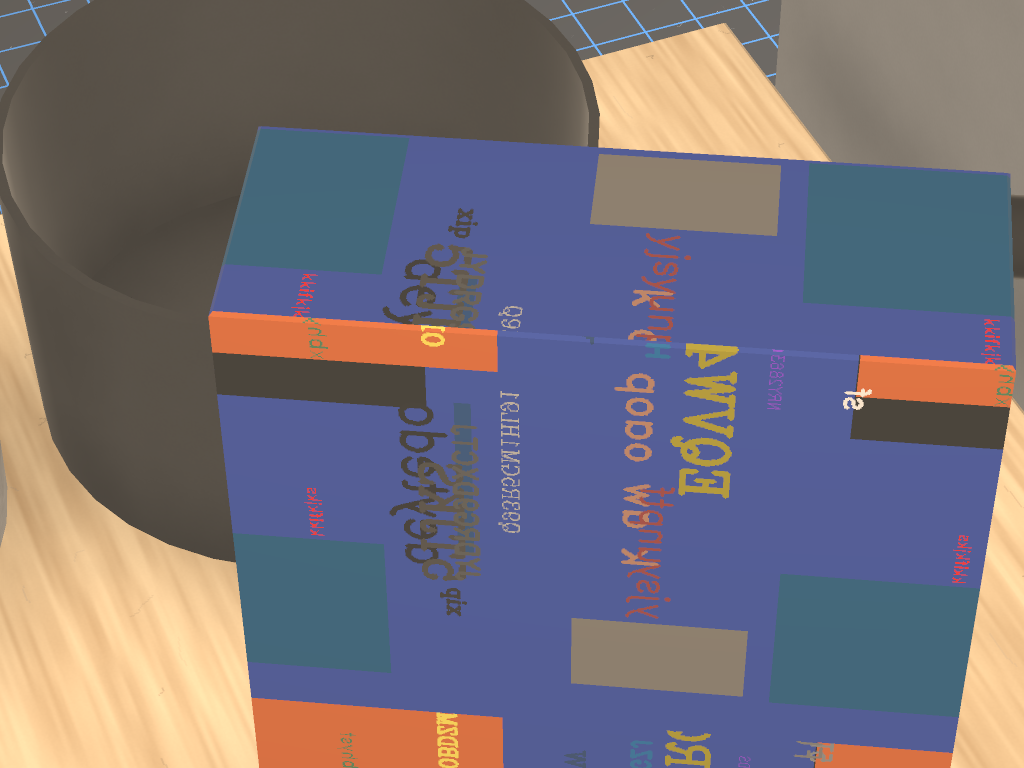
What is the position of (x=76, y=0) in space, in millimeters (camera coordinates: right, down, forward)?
(-319, -281, 2074)

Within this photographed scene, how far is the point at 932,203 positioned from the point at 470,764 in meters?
0.173

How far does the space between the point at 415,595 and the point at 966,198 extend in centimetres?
14.5

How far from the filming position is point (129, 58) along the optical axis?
85.2cm

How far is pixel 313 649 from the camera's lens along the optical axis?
0.630m

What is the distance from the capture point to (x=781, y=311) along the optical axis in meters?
0.559

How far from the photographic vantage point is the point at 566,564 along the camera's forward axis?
60.1cm

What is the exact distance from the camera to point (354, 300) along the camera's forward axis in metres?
0.562

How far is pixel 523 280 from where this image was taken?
0.566 m

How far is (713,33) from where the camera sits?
97.4cm

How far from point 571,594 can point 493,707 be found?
1.74 inches

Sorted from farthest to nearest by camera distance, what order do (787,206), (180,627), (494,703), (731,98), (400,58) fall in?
(731,98) > (400,58) > (180,627) > (494,703) > (787,206)

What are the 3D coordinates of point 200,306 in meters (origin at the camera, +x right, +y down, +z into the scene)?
(-0.096, -0.024, 0.872)

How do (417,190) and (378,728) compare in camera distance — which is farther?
(378,728)

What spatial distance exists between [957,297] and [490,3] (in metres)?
0.309

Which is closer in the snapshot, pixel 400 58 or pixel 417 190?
pixel 417 190

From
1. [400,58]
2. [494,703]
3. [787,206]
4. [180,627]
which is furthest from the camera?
[400,58]

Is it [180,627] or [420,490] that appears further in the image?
[180,627]

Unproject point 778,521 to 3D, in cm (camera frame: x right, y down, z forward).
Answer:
(5.5, 2.8, 58.5)

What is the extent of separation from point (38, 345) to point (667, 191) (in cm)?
27.3

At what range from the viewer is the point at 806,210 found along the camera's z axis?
580 mm

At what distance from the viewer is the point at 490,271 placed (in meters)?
0.568

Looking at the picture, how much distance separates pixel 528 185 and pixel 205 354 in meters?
0.180
